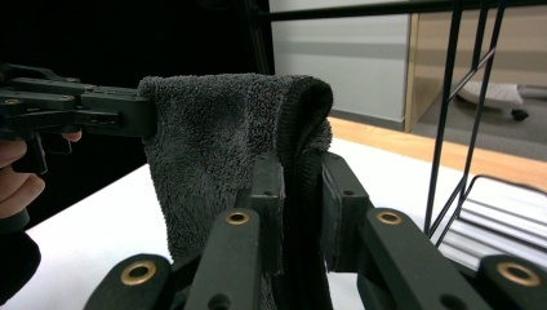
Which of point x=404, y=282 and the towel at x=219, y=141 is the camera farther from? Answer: the towel at x=219, y=141
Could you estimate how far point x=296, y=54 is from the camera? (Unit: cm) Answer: 165.3 cm
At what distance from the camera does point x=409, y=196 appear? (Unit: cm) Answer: 36.1 cm
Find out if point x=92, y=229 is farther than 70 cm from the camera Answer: no
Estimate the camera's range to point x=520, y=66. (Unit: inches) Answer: 43.2 in
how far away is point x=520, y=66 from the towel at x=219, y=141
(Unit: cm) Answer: 142.4 cm
